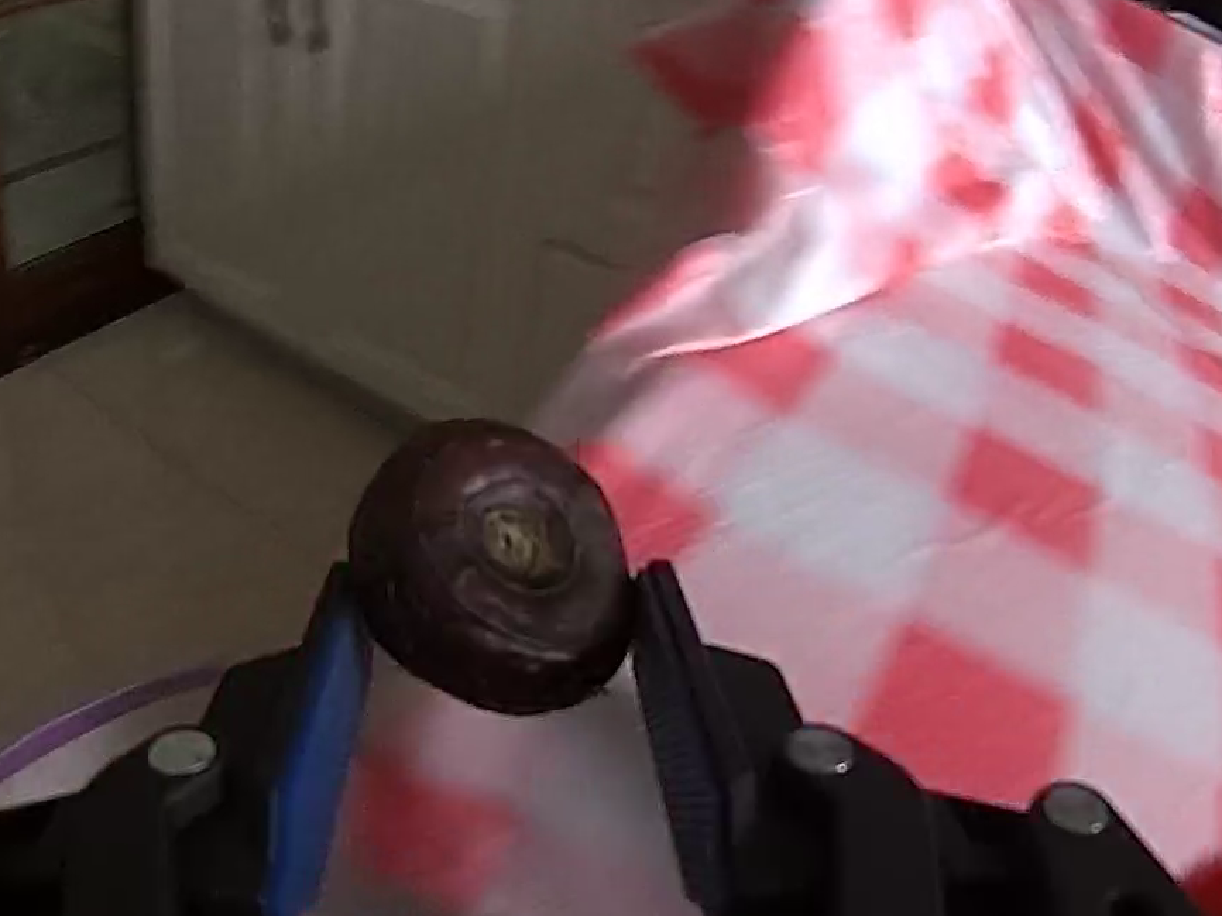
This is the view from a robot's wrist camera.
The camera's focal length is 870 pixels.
Measure the width of the dark purple passion fruit located at (x=493, y=569) from the image.
=> About 4.0 cm across.
Compare the depth of the dark purple passion fruit located at (x=493, y=569) and the tabletop located at (x=1146, y=463). Which is farther?
=> The tabletop is the more distant one.
